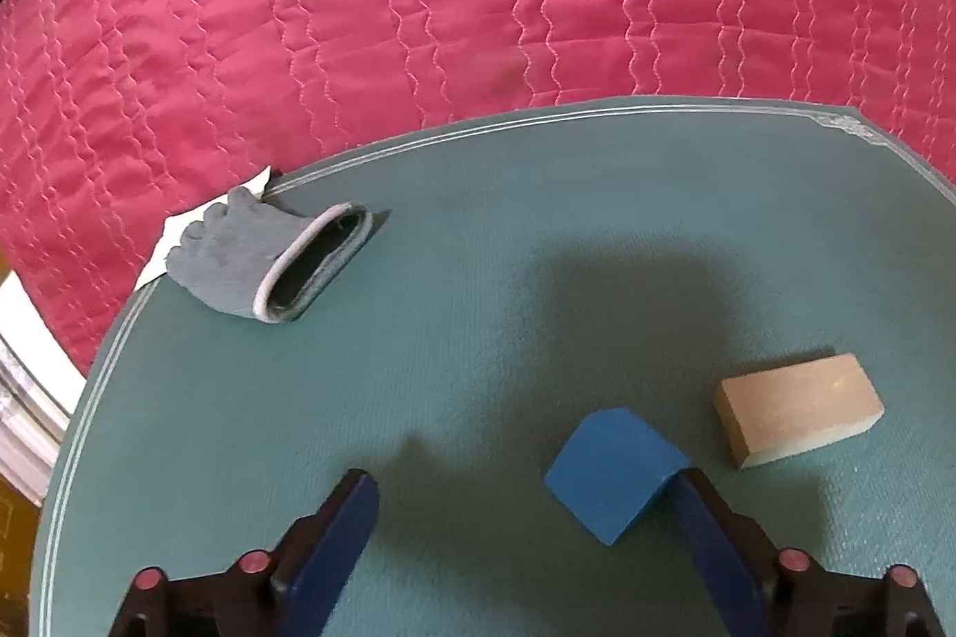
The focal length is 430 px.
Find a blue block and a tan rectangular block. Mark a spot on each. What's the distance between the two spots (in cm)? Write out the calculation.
Blue block: at (614, 464), depth ~ 11.3 cm
Tan rectangular block: at (798, 408), depth ~ 11.5 cm
Gap across the image ~ 6.4 cm
Depth gap = 11.5 - 11.3 = 0.2 cm
Total distance = sqrt(gap across the image**2 + depth gap**2) = sqrt(6.4**2 + 0.2**2) = 6.4 cm
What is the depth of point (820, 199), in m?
0.211
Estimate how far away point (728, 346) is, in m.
0.152
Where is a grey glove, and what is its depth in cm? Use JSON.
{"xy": [257, 261], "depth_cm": 21.1}
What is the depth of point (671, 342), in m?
0.156
